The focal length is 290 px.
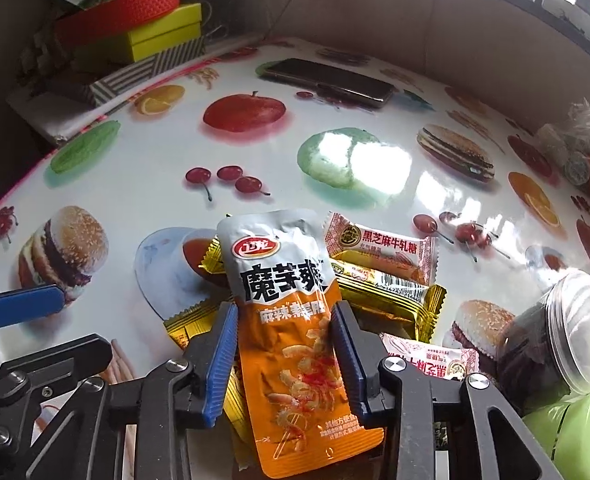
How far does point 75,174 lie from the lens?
8.19 inches

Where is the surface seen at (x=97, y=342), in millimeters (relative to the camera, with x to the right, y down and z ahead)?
(-83, 44, 95)

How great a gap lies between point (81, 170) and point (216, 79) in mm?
209

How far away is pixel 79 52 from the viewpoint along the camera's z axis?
14.16 inches

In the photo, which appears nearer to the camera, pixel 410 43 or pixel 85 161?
pixel 85 161

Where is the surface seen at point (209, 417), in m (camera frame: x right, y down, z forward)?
(-0.022, 0.047, 0.063)

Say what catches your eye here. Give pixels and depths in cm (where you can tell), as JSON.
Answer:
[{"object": "grey-and-orange snack pouch", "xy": [283, 291], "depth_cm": 12.1}, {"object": "phone", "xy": [330, 81], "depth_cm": 31.4}, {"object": "red-and-white candy", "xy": [381, 244], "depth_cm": 15.8}, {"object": "glossy table", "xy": [377, 179], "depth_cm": 21.8}, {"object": "pale lid", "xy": [563, 328]}]

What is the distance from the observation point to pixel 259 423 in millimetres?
96

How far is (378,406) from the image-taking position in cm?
6.6

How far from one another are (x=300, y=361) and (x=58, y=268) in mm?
178

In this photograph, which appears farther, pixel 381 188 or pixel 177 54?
pixel 177 54

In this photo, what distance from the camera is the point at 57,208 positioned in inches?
7.24

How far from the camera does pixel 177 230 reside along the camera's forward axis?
0.178 metres

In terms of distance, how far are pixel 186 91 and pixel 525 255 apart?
15.60 inches

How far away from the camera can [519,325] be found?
0.128 metres

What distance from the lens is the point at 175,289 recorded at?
0.502 ft

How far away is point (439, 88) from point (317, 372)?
452 mm

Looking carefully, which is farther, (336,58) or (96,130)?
(336,58)
